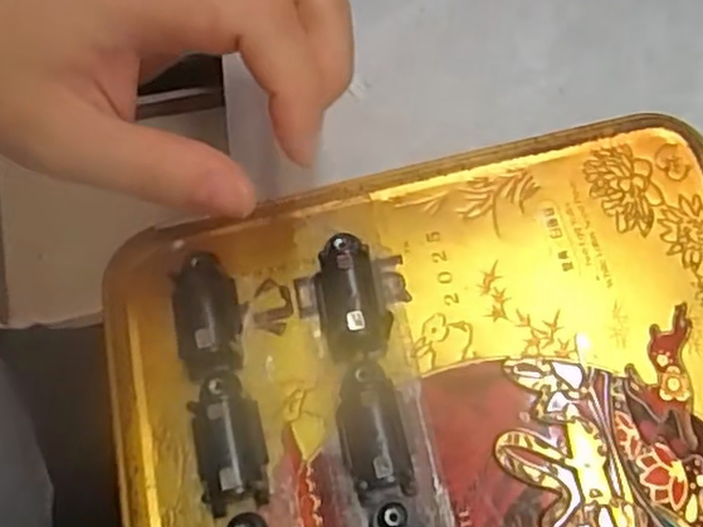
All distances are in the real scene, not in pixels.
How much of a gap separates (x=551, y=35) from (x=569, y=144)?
0.056 meters

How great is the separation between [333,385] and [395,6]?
148 millimetres

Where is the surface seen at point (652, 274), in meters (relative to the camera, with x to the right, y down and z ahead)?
(0.090, 0.003, 0.220)

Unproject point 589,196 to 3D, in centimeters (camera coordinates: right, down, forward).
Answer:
(7.4, -2.1, 23.1)

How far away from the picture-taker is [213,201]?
19.1 centimetres

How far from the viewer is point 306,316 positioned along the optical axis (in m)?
0.224

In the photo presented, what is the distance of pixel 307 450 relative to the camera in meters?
0.210

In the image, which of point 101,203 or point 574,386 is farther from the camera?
point 101,203

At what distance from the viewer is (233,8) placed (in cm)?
17.2

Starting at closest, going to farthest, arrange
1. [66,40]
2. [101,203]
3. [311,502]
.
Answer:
[66,40] < [311,502] < [101,203]

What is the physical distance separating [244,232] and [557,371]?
0.102 meters

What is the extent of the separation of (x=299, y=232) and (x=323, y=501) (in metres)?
0.078

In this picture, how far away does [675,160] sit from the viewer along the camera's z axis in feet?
0.762

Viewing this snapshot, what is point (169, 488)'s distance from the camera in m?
0.212

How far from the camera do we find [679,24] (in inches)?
10.60

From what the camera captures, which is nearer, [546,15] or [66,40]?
[66,40]

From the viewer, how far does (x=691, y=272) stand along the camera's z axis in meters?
0.219

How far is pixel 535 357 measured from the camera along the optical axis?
0.703ft

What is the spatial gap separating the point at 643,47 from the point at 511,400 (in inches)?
5.65

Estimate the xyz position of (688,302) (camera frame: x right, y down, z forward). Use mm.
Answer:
(98, 11, 215)

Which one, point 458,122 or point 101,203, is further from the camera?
point 101,203

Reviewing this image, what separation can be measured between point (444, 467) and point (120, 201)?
2.233 feet

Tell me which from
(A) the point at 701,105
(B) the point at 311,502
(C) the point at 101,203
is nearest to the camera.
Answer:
(B) the point at 311,502
